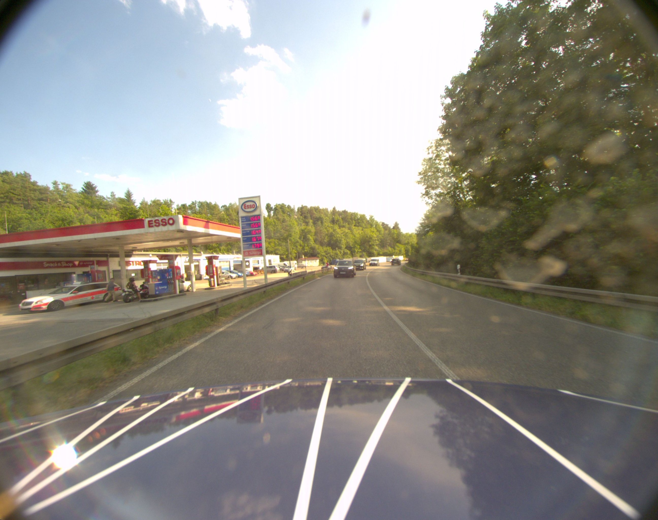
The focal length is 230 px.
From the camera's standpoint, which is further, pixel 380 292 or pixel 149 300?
pixel 149 300

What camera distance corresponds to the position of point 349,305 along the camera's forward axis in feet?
28.4

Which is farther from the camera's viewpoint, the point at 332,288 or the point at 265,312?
the point at 332,288

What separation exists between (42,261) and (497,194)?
3609 centimetres

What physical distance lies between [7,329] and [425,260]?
27.2 metres

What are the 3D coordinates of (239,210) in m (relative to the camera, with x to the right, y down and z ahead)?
(-6.71, -3.84, 17.01)

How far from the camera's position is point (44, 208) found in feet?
190

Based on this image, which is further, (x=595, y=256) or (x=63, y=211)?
(x=63, y=211)

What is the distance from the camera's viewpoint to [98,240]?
57.0 ft

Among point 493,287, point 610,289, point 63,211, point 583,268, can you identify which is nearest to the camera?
point 610,289

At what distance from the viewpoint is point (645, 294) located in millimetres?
6212

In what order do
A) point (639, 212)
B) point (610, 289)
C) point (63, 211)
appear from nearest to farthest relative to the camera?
point (639, 212) < point (610, 289) < point (63, 211)

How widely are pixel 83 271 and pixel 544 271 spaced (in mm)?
34606

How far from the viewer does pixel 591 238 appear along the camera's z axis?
282 inches

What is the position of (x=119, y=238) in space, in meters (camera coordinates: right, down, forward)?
(-15.50, -1.78, 17.01)

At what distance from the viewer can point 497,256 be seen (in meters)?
11.0

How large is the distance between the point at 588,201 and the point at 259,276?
4070 centimetres

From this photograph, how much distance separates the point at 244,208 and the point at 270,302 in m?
10.00

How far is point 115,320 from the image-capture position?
34.0 ft

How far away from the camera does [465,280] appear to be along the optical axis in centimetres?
1225

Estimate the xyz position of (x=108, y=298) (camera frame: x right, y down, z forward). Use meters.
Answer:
(-15.85, 2.56, 16.52)

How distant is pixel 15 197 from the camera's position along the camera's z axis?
69305 millimetres

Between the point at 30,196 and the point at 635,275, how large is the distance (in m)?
120
